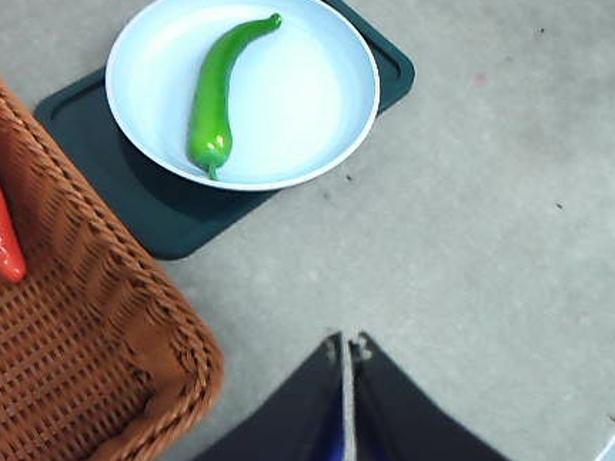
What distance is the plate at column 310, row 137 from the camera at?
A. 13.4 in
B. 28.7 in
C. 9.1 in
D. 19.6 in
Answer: D.
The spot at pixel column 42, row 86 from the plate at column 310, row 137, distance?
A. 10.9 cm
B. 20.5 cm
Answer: B.
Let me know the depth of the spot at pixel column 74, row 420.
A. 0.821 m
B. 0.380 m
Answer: B.
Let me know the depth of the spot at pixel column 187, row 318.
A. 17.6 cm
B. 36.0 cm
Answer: B.
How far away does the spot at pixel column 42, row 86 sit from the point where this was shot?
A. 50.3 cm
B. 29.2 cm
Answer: A.
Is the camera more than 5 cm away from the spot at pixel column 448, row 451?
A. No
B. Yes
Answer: B.
